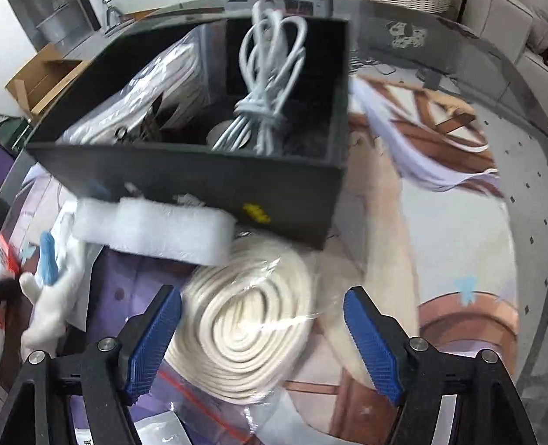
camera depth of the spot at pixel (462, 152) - 16.3 cm
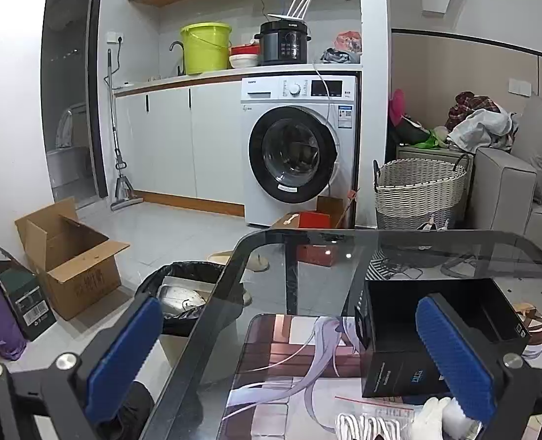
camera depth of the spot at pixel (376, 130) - 133.5 cm
